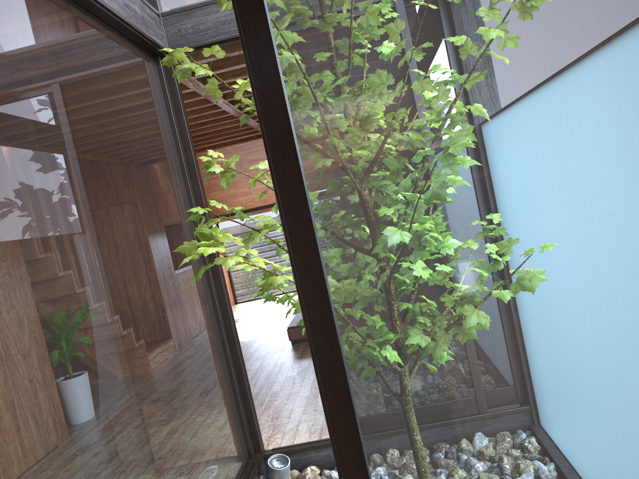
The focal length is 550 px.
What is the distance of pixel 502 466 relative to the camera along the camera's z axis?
3.10 ft

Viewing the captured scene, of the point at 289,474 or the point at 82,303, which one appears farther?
the point at 289,474

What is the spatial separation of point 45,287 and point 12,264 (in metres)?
0.14

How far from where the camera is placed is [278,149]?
91 centimetres

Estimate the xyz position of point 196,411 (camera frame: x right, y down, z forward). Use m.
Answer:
(-0.59, 0.75, 2.47)

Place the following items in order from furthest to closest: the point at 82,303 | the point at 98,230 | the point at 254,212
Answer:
the point at 254,212, the point at 98,230, the point at 82,303

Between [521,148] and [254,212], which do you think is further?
[254,212]

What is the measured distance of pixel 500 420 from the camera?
0.94m

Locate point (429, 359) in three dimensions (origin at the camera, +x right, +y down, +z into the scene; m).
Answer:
(0.17, 0.20, 0.94)

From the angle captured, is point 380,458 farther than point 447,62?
Yes

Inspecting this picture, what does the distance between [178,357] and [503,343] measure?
1782 millimetres

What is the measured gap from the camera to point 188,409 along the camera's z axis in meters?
2.39

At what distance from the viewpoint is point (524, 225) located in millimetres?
911

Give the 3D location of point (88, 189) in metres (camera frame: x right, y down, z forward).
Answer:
(-0.84, -0.18, 1.93)

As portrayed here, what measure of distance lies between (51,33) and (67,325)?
3.36ft

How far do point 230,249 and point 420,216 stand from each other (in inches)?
346

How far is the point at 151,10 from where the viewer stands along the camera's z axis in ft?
9.32

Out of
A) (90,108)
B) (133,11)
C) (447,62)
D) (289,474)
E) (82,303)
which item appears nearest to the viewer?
(447,62)

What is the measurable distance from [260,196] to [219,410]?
113 centimetres

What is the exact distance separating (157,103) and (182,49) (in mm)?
904

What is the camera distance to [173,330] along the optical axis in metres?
2.42

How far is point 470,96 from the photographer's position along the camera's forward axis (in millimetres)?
901

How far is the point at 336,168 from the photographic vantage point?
0.92 m
